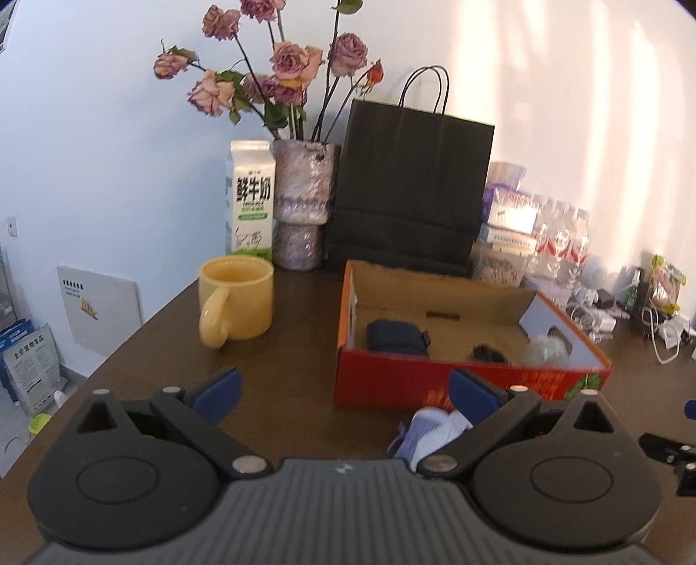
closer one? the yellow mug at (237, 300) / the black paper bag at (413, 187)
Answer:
The yellow mug
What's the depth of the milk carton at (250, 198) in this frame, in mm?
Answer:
About 507 millimeters
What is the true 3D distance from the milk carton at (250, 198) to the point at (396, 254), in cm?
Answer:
About 27.4 centimeters
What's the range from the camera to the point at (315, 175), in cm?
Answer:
About 53.3 centimeters
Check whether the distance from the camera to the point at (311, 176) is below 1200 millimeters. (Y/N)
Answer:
Y
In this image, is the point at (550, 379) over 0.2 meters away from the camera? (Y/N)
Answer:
Y
